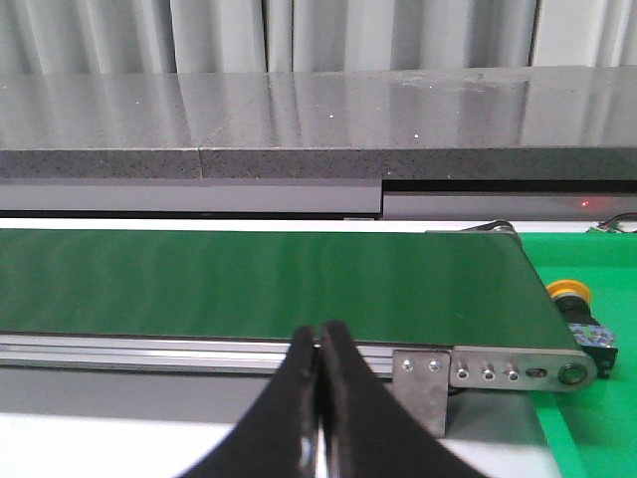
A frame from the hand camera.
Depth comparison between pixel 506,191 and pixel 308,258: which is farther?
Pixel 506,191.
What is the depth value of pixel 153,234? Roughly is fine.
443 mm.
How far is pixel 201,386 from where the picture was taken? Roughly is fine.
370 mm.
Could you estimate how far pixel 356,240 is from the camera? Roughly is fine.
419 mm.
